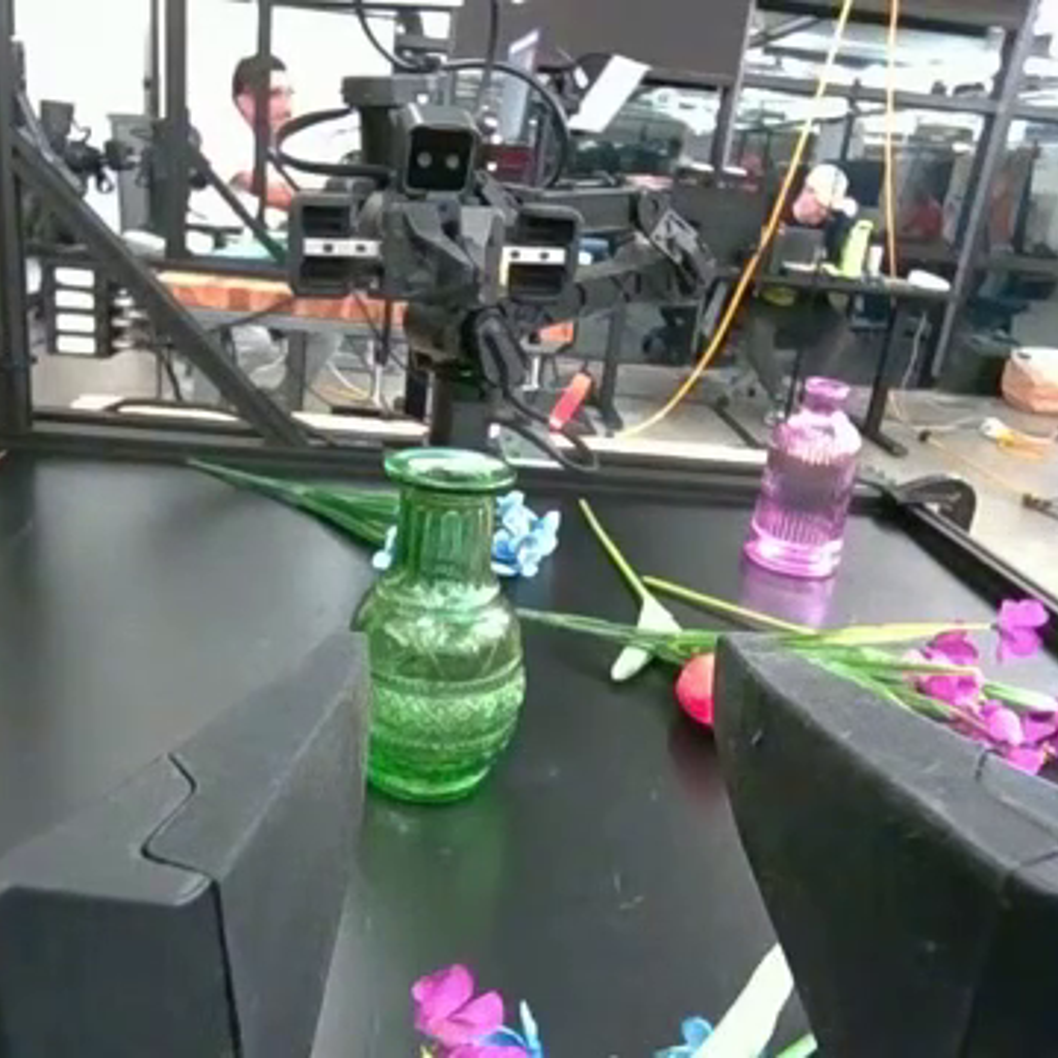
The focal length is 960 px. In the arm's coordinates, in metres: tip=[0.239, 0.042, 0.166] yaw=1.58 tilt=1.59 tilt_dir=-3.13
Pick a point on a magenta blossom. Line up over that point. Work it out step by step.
Magenta blossom: pixel (1024, 615)
Going straight down, the gripper lands: below the picture
Gap right in the picture ≈ 0.264 m
Gap up in the picture ≈ 0.317 m
Picture right, in the arm's axes = (cos(yaw), sin(yaw)) = (cos(1.58), sin(1.58)) = (-0.009, 1.000)
Picture up, in the arm's axes = (-sin(yaw), cos(yaw)) = (-1.000, -0.009)
Move = gap right × picture right + gap up × picture up = 0.264 × (-0.009, 1.000) + 0.317 × (-1.000, -0.009) = (-0.319, 0.261) m
Goal = tip + move = (0.239, 0.042) + (-0.319, 0.261) = (-0.080, 0.303) m
Distance to move = √((-0.319)² + 0.261²) = 0.412 m
Lined up already (within 0.02 m)? 0.412 ≥ 0.02, so no
